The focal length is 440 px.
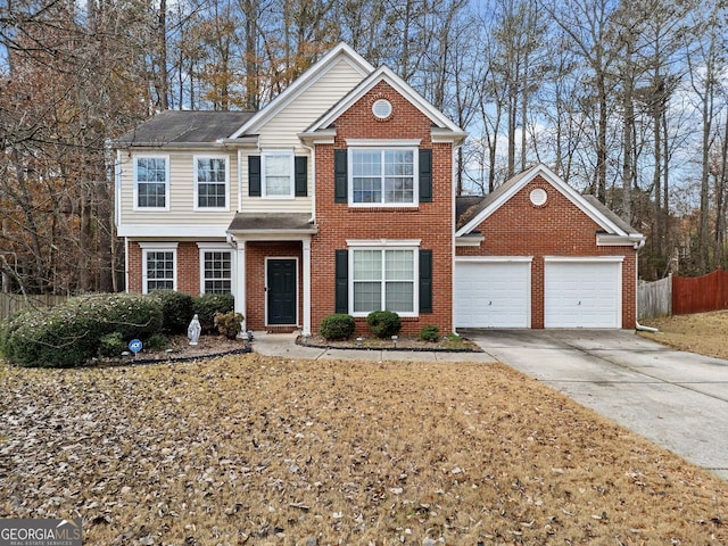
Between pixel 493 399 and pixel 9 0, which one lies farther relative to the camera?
pixel 493 399

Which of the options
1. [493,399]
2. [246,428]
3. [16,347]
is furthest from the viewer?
[16,347]

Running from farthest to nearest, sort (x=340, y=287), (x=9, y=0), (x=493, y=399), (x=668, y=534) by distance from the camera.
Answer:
(x=340, y=287), (x=493, y=399), (x=9, y=0), (x=668, y=534)

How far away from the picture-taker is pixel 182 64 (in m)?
21.6

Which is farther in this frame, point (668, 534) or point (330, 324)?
point (330, 324)

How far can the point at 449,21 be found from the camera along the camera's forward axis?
23.1 m

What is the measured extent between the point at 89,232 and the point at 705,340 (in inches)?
959

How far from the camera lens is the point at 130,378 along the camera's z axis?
8.15 m

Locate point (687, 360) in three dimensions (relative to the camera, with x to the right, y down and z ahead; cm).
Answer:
(740, 199, 1012)

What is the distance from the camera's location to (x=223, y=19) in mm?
22188

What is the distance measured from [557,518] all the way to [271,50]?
2392 cm

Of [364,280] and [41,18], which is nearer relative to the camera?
[41,18]

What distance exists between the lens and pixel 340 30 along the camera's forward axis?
880 inches

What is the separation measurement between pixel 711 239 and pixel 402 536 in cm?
3227

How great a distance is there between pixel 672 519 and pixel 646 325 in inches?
558

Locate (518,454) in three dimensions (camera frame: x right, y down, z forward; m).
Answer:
(1.66, 1.96, 4.77)

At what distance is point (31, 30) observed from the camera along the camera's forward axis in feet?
16.9

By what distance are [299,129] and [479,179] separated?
15.7 metres

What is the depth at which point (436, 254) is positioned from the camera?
12.1 meters

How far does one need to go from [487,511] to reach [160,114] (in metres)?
16.4

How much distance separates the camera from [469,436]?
5.26 meters

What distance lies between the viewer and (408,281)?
12109 mm

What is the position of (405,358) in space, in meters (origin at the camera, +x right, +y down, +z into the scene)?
(0.94, 1.93, 9.97)
